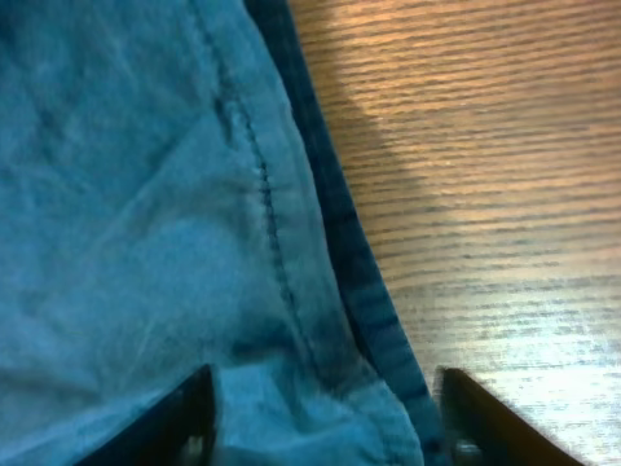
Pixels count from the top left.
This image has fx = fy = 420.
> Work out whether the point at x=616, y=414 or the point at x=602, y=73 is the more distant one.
point at x=616, y=414
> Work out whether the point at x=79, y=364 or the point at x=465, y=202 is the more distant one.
point at x=79, y=364
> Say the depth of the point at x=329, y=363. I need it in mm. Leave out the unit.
129
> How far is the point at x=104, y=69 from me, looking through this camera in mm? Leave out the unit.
112
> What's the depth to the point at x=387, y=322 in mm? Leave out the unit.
126
